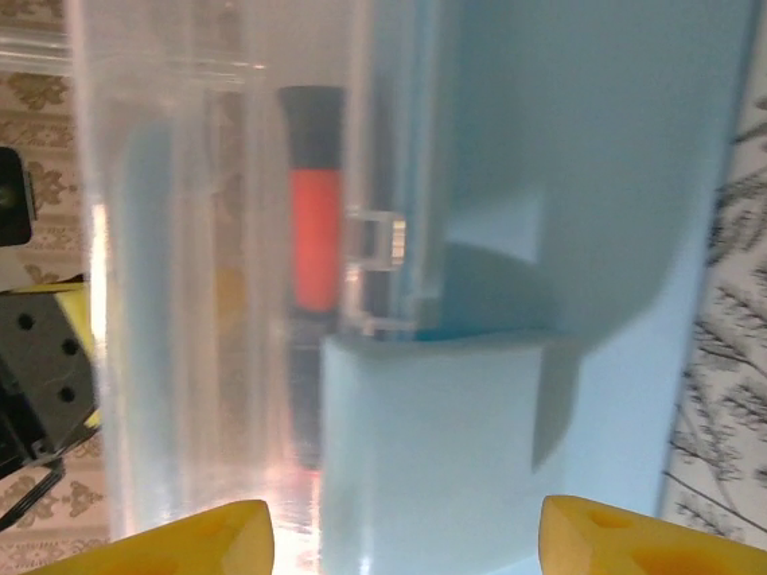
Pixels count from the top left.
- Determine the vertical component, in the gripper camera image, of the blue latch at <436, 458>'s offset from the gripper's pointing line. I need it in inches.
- Up 0.3 inches
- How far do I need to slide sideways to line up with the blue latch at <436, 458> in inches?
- Right 0.2 inches
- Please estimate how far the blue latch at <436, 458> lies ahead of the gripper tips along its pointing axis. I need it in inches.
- 0.3 inches
